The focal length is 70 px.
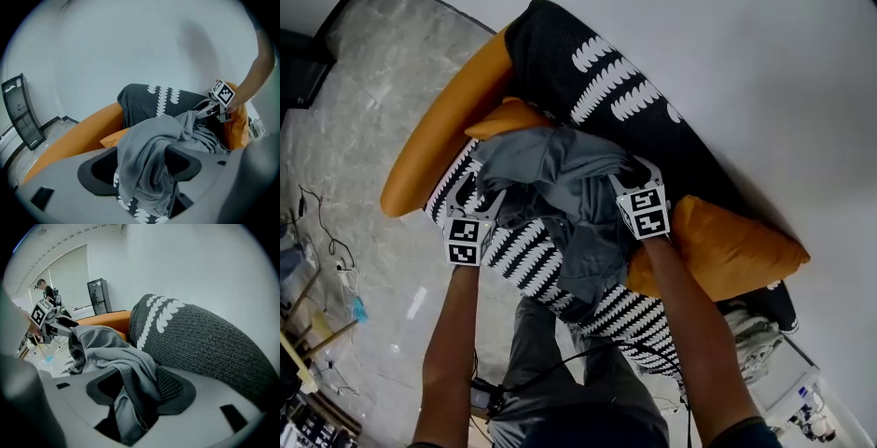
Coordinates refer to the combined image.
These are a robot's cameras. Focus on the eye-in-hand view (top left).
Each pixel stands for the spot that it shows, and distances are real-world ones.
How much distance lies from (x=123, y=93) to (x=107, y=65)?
0.33 m

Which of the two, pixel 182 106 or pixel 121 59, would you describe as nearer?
pixel 182 106

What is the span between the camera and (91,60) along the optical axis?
444 millimetres

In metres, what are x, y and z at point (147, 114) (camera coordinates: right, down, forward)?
(0.037, 0.010, 0.382)

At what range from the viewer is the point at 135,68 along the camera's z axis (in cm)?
41.9

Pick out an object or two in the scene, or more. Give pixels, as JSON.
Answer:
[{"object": "cloth", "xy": [148, 153]}]

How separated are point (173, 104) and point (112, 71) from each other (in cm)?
51.9

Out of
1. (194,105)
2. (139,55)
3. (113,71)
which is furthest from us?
(113,71)

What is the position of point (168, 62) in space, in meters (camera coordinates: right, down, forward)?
(0.184, -0.338, 0.358)

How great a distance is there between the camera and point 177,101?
34.3 centimetres

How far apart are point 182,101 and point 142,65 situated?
0.35 meters

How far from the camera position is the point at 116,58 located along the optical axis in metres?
0.41

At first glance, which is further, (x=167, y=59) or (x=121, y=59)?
(x=121, y=59)

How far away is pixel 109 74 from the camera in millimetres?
470

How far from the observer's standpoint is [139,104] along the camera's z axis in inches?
15.12

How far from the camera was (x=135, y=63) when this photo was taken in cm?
40.5

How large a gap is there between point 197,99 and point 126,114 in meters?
0.44

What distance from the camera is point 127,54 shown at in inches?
15.25
